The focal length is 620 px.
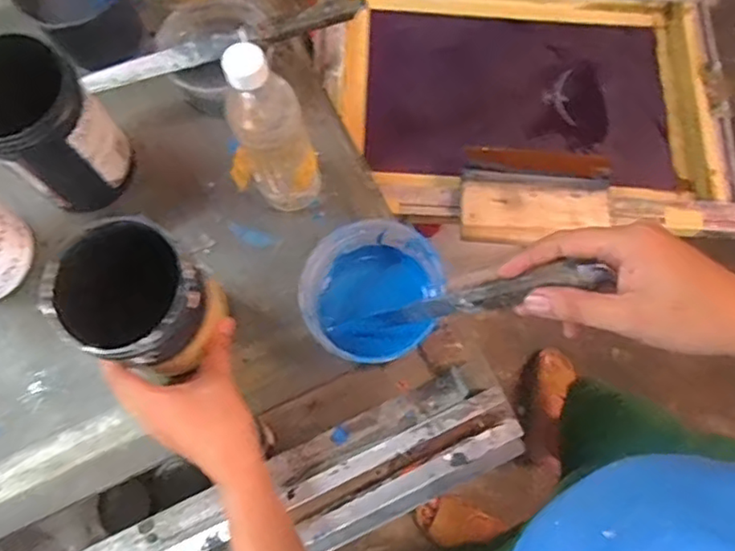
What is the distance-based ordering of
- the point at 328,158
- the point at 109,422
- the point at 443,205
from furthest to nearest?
the point at 443,205 > the point at 328,158 > the point at 109,422

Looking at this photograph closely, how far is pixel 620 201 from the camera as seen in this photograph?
761mm

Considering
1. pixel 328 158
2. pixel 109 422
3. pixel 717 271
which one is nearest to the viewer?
pixel 717 271

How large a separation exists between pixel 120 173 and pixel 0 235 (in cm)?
12.3

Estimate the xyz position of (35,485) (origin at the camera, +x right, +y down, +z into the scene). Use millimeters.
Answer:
(-304, 193, 569)

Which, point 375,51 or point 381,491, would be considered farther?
point 375,51

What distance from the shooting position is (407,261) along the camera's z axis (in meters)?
0.593

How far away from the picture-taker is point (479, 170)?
74.9cm

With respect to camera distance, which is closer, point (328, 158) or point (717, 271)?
point (717, 271)

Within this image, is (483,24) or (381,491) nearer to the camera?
(381,491)

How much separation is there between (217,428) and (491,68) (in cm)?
58.8

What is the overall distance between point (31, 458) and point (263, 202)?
1.091 feet

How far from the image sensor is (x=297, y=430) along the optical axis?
1.320m

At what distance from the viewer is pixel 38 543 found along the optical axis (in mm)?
1209

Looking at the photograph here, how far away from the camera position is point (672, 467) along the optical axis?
0.399 meters

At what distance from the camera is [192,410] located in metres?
0.496

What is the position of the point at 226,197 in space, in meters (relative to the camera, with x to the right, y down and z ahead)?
(-0.147, -0.081, 0.650)

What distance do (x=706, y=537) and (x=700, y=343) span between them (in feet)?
0.341

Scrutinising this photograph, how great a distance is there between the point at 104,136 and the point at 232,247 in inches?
6.24

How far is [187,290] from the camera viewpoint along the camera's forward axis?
47.5cm

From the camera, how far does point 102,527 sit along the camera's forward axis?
1.271m

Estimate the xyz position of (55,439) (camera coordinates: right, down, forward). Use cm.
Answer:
(-29.9, 15.8, 59.6)
